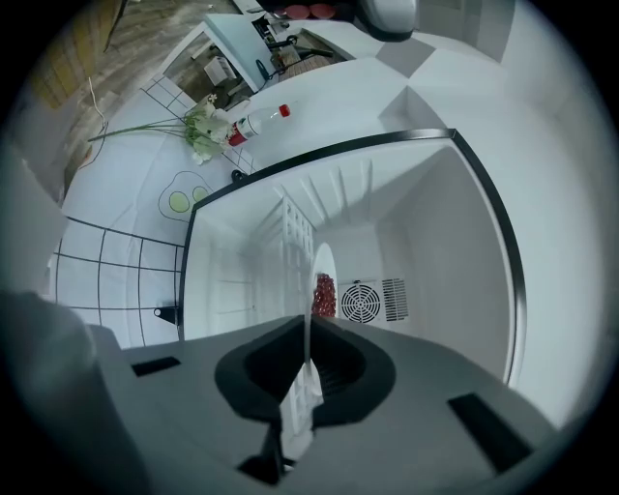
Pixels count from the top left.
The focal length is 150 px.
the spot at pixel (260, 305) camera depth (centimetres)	32
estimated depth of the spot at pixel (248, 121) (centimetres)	29
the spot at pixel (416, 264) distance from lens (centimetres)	26
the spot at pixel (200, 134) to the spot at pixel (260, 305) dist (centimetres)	40
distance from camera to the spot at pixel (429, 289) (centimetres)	21
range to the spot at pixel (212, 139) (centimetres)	24
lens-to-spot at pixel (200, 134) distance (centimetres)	22
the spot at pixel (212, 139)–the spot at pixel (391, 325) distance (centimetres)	54
